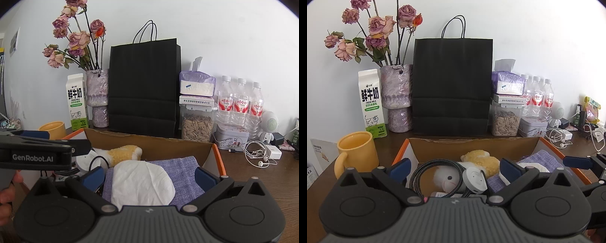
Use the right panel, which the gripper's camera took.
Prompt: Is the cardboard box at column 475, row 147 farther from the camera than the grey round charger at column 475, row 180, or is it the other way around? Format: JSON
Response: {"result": "cardboard box"}

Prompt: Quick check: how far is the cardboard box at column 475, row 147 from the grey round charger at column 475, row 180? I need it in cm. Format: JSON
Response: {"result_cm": 13.9}

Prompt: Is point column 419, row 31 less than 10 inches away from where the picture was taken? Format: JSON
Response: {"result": false}

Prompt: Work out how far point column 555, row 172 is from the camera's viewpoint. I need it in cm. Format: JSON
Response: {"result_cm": 7.5}

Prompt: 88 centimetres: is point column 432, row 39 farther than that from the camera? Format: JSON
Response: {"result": false}

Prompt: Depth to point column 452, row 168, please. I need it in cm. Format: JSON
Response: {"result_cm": 21.5}

